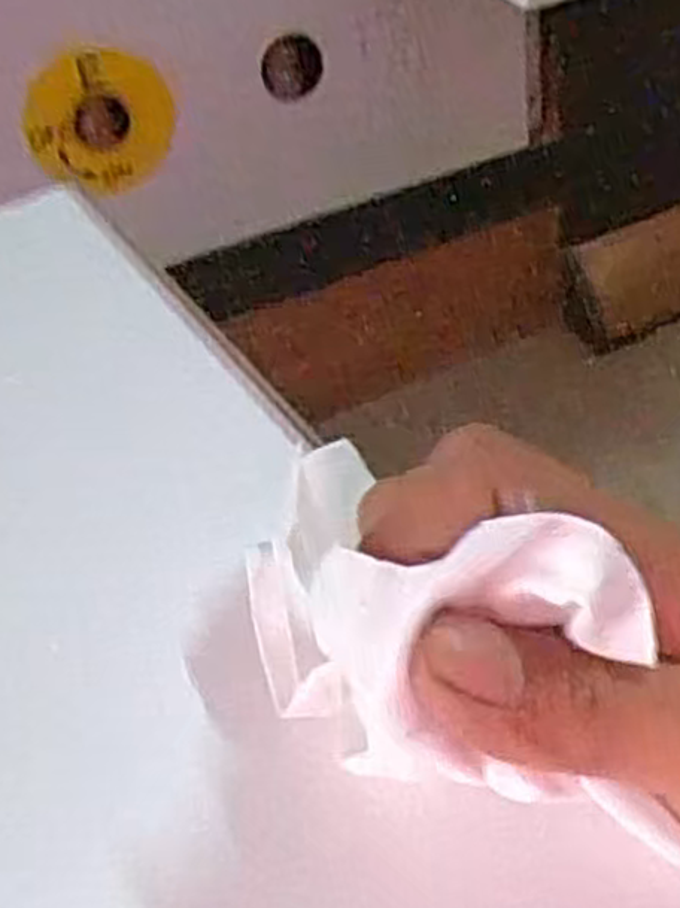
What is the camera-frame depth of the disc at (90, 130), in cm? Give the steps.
Opposite edges: (21, 121), (176, 121)
Actual size parallel to the image plane ≈ 10.9 cm
Size in the image = 176 - 21 = 155 px
Focal length ≈ 1110 px
Depth = focal length · actual size / size in the image = 1110 · 10.9 / 155 = 78.1 cm
